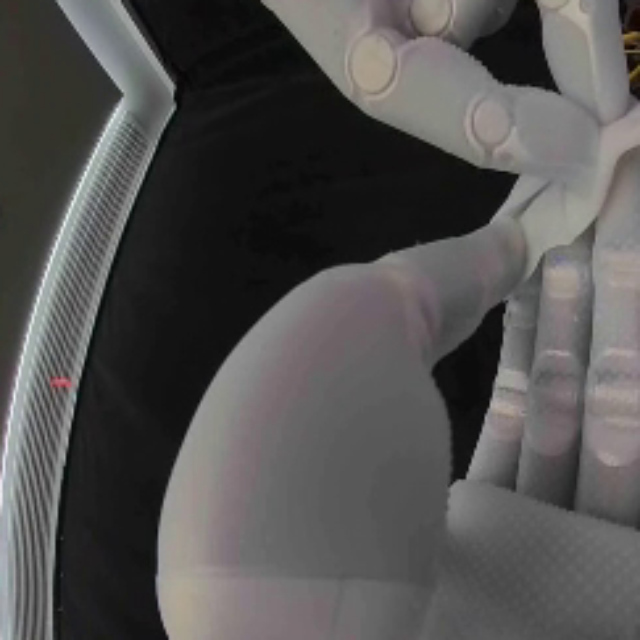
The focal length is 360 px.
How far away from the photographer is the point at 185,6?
1096 mm

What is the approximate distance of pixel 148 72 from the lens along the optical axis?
4.071ft

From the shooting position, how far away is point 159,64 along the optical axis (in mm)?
1265

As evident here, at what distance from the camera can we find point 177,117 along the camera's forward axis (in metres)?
1.34

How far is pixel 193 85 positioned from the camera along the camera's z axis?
1370 millimetres

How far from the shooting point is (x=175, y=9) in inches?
43.75

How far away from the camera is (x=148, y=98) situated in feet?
4.11
